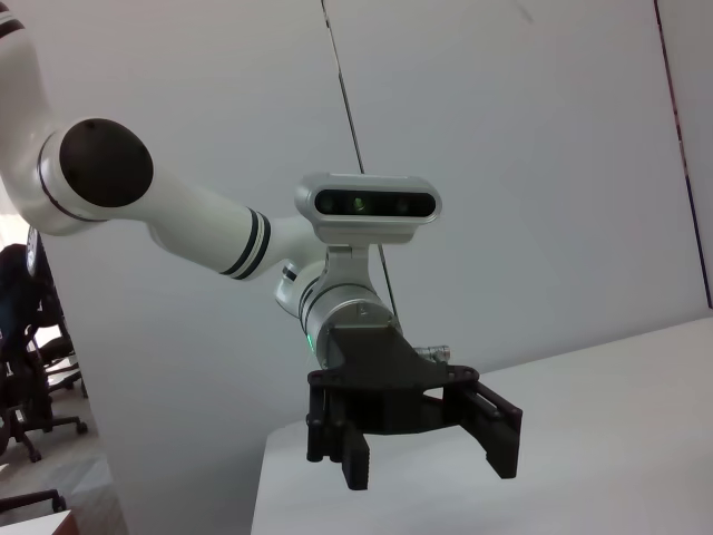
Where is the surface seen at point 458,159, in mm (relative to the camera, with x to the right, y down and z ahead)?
(117, -135, 836)

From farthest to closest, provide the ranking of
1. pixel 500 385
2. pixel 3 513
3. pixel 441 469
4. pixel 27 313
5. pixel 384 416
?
1. pixel 27 313
2. pixel 3 513
3. pixel 500 385
4. pixel 441 469
5. pixel 384 416

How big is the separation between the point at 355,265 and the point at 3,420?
328.6 centimetres

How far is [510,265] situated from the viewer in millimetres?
858

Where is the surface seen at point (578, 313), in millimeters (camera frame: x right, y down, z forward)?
(276, 57, 870)

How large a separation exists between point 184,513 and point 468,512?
47.1 centimetres

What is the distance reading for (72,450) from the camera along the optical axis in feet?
10.152

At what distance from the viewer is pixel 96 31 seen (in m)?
0.782

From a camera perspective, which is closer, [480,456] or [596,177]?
[480,456]

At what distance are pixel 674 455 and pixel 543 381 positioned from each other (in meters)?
0.242

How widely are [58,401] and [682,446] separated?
4.076m

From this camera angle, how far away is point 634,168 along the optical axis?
2.809ft

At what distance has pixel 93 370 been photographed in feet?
2.722

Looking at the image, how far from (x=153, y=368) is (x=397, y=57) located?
48.1cm

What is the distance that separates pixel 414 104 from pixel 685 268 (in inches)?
16.01

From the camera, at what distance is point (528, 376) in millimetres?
802

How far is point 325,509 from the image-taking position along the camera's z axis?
574 millimetres

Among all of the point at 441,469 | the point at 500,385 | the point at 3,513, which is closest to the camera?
the point at 441,469

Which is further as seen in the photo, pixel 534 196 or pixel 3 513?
pixel 3 513

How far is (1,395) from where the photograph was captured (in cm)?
329.9

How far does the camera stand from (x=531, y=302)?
865mm

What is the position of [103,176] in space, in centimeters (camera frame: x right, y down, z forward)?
(-16.4, -5.8, 42.6)
